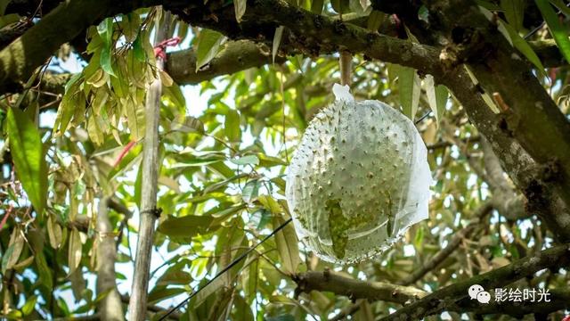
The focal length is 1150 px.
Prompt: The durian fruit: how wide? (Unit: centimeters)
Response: 20 centimetres

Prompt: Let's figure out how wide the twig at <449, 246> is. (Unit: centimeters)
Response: 2 centimetres

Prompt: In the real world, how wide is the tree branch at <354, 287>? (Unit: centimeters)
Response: 4 centimetres

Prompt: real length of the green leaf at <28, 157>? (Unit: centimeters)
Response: 13 centimetres

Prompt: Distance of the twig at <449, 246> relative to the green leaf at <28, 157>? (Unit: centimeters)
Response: 154 centimetres

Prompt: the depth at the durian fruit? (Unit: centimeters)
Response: 160 centimetres

